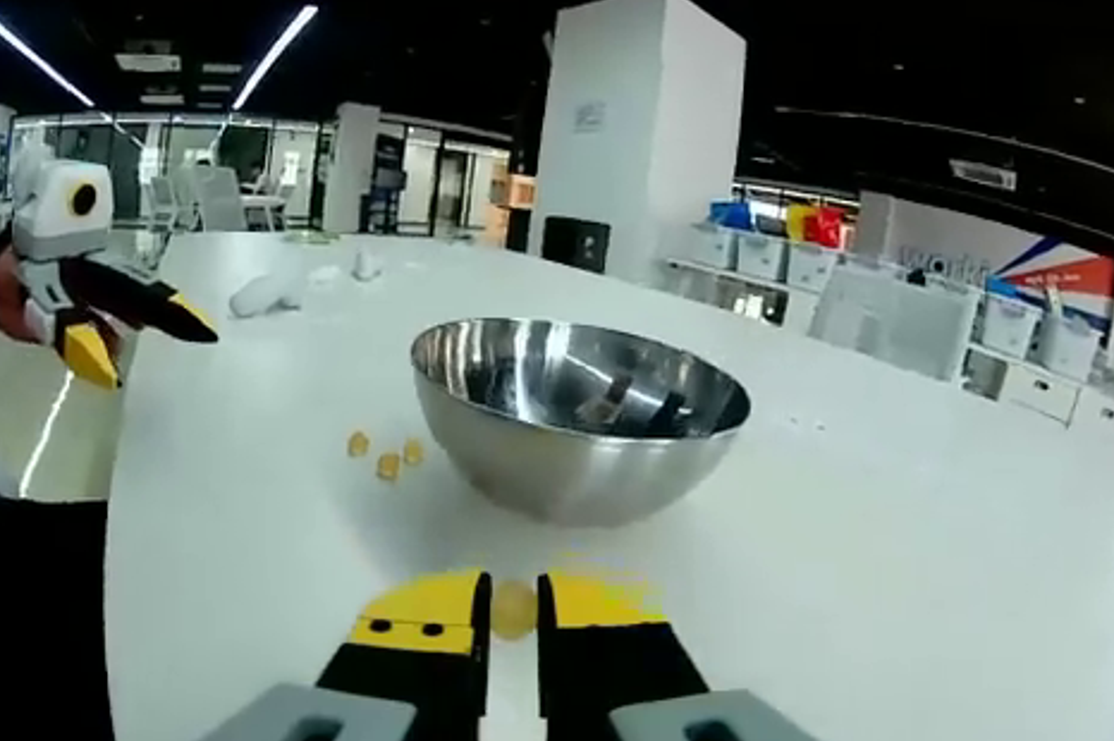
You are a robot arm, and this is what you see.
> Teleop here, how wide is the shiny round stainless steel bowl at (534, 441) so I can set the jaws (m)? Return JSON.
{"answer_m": 0.15}
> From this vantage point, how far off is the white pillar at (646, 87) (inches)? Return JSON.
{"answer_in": 112}
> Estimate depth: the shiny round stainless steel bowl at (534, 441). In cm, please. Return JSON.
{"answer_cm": 21}
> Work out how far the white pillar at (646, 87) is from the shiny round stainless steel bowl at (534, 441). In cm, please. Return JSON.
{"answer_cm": 319}
